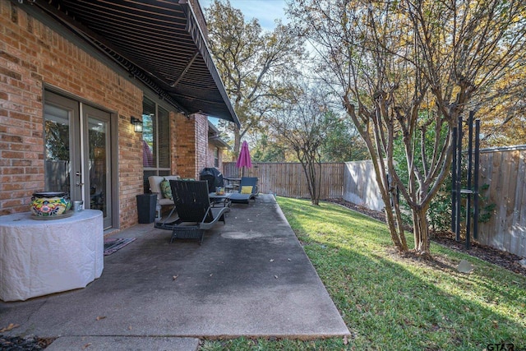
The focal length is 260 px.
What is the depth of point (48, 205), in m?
2.461
